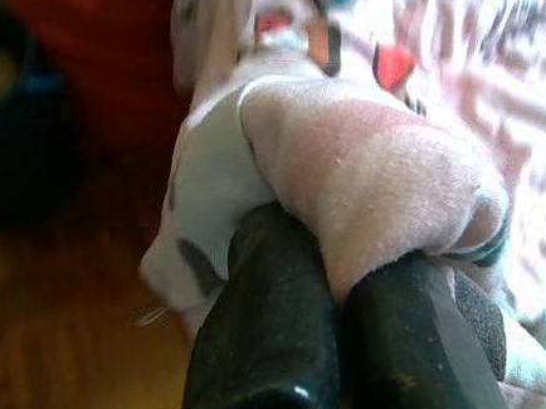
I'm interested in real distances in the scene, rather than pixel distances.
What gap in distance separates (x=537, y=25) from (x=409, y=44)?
5.29 inches

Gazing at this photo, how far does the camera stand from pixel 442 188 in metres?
0.06

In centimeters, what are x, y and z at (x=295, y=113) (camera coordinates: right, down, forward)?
(0.3, -1.4, 7.9)

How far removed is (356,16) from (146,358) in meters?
0.64

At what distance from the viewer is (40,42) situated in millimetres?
858

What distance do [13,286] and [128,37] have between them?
47.7 cm

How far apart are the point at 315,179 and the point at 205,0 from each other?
626 mm

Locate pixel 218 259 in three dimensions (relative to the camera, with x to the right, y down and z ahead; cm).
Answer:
(-1.2, 1.2, 10.9)

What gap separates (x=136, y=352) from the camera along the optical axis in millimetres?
847

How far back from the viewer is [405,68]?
434 millimetres

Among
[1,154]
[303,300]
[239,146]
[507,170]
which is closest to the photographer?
[303,300]

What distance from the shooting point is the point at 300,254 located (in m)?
0.06

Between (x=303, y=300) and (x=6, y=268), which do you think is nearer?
(x=303, y=300)

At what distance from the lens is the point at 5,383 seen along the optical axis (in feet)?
2.79

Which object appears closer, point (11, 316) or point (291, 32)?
point (291, 32)

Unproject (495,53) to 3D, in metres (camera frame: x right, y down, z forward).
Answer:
(0.200, -0.136, 0.439)

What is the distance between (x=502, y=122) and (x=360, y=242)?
1.351ft

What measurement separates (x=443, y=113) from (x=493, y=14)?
0.363ft

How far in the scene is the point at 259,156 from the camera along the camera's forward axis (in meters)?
0.09

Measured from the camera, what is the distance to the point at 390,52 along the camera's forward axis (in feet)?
1.45

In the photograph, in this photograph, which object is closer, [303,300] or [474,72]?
[303,300]

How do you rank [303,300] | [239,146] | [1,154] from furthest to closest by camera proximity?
[1,154], [239,146], [303,300]

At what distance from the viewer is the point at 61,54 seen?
866 millimetres
